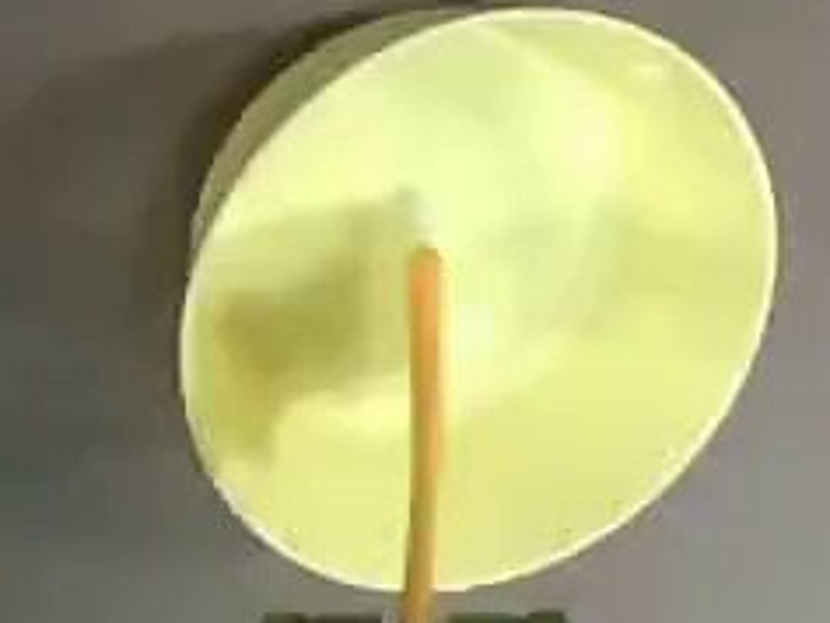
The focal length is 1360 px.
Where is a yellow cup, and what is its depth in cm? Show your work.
Location: (583, 176)
Edges: (187, 299), (768, 299)
Apparent span = 768 - 187 = 581 px
Physical span ≈ 11.4 cm
Distance from the camera = focal length * physical span / apparent span = 1360 * 11.4 / 581 = 26.7 cm
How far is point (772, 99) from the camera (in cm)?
31.1
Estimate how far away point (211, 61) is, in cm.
25.4
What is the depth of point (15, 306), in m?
0.258
